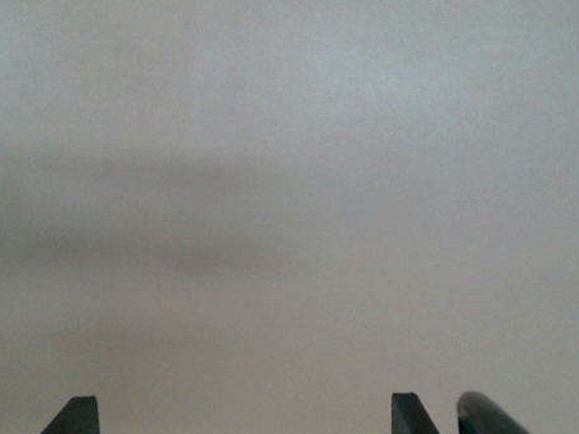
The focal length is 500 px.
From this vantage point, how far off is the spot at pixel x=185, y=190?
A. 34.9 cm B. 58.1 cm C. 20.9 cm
B
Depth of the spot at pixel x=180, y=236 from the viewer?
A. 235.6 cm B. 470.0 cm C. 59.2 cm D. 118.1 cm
C
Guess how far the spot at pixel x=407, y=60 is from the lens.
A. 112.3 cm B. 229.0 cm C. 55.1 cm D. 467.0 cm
C
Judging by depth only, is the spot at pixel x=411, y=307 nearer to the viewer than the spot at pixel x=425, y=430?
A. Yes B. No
B
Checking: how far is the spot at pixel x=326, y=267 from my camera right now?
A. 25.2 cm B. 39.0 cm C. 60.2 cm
C
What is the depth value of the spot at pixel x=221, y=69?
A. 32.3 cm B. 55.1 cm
B
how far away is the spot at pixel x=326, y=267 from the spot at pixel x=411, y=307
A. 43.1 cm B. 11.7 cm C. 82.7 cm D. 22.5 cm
B
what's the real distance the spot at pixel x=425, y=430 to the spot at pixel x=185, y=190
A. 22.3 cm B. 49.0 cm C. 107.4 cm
B
